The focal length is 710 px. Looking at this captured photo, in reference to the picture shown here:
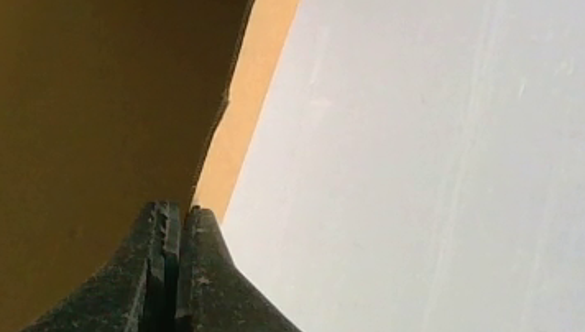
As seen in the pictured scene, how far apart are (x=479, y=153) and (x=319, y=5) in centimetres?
17.6

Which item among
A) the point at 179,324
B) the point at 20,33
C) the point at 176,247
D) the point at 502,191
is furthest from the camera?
the point at 502,191

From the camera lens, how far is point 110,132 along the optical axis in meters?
0.221

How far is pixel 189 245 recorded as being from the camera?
4.55 inches

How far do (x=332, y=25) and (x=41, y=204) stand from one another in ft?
1.374

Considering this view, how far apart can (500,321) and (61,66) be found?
427 mm

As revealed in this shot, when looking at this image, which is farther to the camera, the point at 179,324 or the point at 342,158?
the point at 342,158

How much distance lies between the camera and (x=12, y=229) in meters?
0.212

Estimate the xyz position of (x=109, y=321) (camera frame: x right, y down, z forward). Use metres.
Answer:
(-0.022, 0.018, 0.084)

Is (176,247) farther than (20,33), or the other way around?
(20,33)

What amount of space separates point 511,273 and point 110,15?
1.351 feet

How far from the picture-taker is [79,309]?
0.287 feet

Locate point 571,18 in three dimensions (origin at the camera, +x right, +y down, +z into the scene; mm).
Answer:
(204, -110, 549)

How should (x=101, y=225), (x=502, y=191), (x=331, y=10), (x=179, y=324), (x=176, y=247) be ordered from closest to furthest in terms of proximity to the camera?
(x=179, y=324) < (x=176, y=247) < (x=101, y=225) < (x=502, y=191) < (x=331, y=10)

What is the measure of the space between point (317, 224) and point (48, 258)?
1.312ft

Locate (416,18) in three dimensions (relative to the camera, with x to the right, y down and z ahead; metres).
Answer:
(0.097, -0.118, 0.579)

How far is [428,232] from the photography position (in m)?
0.574

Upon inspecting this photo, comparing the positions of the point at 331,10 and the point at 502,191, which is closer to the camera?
the point at 502,191

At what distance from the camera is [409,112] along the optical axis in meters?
0.579

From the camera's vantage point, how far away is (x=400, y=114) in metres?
0.581

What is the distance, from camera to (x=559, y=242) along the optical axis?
0.547m

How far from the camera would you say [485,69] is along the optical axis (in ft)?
1.852

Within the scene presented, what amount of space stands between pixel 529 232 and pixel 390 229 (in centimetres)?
10.2
